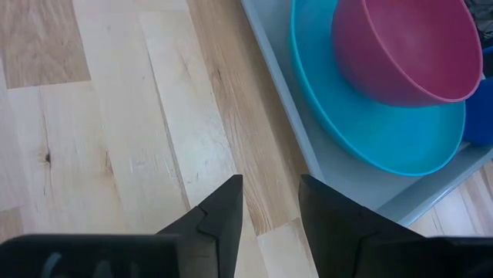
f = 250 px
[INFO] nearest fingertip candidate the tray at <399, 196> vs the pink bowl at <406, 41>: tray
